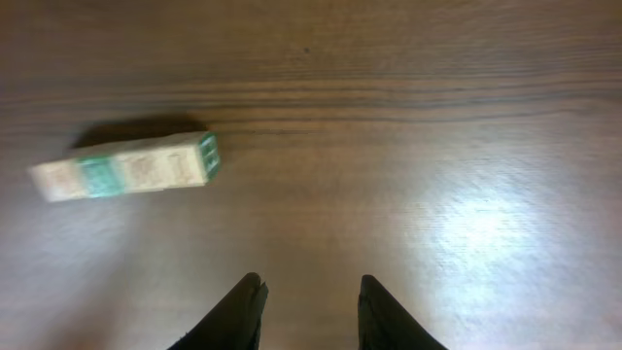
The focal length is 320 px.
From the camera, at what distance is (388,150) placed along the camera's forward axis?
0.769ft

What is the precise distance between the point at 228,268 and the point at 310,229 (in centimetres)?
9.0

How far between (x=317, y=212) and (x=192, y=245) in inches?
4.71

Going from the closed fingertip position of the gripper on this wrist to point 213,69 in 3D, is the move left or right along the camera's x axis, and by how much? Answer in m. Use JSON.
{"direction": "left", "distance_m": 0.067}

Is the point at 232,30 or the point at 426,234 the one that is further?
the point at 426,234

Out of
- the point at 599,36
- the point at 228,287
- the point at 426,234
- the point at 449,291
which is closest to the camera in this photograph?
the point at 599,36

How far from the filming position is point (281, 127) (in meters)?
0.235

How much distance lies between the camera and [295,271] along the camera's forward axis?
287 millimetres

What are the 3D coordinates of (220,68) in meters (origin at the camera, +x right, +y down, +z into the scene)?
(-0.062, -0.074, 0.221)

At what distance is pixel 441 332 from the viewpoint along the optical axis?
0.303 metres

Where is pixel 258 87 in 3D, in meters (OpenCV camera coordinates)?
(-0.036, -0.062, 0.224)

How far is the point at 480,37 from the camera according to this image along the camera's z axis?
0.199 metres

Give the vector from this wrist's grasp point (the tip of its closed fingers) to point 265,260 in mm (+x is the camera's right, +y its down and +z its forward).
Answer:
(-38, 43, 190)

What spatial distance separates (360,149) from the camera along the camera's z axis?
23.6 cm

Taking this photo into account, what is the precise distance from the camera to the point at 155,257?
295 millimetres

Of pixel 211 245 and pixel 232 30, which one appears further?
pixel 211 245

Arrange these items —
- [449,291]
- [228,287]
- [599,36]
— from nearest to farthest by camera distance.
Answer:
[599,36]
[449,291]
[228,287]

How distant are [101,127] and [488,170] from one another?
0.300 metres

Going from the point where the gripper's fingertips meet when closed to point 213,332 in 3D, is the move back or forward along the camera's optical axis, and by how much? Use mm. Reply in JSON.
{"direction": "back", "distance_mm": 35}

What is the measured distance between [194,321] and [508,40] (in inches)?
14.33

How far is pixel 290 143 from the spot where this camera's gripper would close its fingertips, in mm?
156

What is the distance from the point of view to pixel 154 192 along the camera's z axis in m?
0.267

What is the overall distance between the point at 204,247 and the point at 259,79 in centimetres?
15.9

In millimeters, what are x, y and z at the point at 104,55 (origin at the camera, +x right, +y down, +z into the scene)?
(-147, -85, 225)

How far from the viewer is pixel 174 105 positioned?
23.5cm

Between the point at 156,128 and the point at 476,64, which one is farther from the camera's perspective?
the point at 156,128

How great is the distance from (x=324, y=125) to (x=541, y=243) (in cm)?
20.2
